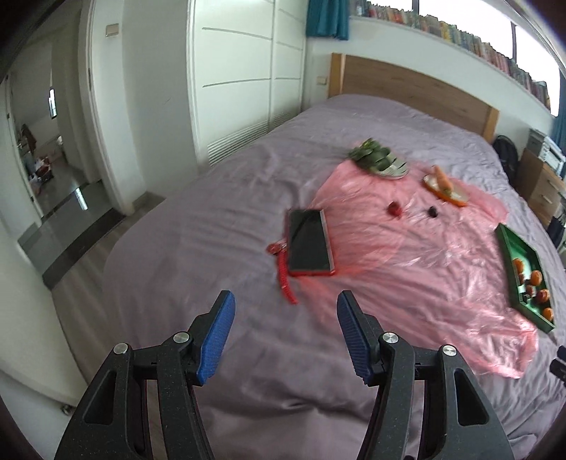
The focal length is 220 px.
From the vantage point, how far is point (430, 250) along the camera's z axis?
353 millimetres

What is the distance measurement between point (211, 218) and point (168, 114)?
0.76 meters

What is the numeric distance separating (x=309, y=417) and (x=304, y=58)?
224.9cm

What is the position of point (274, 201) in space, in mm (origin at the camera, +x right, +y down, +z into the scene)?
(-19, -77, 445)

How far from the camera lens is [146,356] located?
6.3 centimetres

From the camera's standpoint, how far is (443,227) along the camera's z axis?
406mm

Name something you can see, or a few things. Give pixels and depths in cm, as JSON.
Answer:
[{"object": "loose red fruit", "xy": [395, 209], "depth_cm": 41.7}, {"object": "loose dark fruit", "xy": [432, 211], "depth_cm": 43.2}, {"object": "red case", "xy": [310, 242], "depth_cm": 36.8}]

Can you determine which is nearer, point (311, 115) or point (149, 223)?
point (149, 223)

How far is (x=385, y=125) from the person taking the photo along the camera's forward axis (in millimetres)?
1019

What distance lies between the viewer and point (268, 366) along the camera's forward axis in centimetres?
21.9

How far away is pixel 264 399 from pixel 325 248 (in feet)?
0.82

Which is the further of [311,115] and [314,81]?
[314,81]

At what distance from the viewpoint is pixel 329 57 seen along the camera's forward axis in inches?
54.50

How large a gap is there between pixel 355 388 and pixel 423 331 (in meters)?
0.13

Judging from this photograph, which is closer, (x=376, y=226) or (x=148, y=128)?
(x=376, y=226)

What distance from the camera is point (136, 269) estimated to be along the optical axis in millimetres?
318

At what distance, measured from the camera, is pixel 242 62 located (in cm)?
84.8

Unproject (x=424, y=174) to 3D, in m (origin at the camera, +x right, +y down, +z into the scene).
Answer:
(0.478, -0.218, 0.603)
